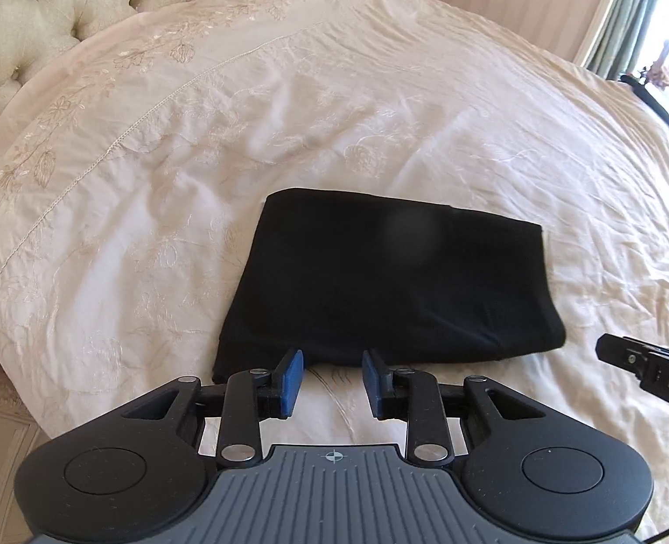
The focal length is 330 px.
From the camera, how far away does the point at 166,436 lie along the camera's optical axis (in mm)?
60

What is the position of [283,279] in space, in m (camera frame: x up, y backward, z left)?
(-0.006, -0.272, 0.043)

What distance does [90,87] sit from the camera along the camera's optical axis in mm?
313

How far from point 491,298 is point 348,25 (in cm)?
68.7

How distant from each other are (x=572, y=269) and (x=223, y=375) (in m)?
0.41

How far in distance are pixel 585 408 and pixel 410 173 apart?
1.121 ft

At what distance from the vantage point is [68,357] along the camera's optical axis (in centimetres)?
20.4

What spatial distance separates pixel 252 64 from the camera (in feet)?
1.43

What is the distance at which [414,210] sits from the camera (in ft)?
1.03

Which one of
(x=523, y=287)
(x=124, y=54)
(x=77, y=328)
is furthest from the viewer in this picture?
(x=124, y=54)

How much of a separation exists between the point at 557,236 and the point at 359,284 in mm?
288

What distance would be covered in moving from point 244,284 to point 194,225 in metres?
0.10

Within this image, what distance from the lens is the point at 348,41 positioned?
0.56 meters

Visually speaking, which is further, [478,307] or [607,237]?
[607,237]

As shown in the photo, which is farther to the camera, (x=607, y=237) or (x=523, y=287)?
(x=607, y=237)

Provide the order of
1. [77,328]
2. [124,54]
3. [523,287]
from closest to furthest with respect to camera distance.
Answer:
[77,328] → [523,287] → [124,54]

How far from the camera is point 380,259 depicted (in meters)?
0.29

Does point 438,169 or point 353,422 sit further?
point 438,169

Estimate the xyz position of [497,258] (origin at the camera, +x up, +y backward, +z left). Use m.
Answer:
(0.015, -0.294, -0.163)

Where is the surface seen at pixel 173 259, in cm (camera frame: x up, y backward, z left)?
(1.3, -28.6, 15.6)

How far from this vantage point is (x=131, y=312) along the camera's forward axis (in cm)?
24.9

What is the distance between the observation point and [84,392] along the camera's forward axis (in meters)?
0.19

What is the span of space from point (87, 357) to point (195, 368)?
0.11 meters
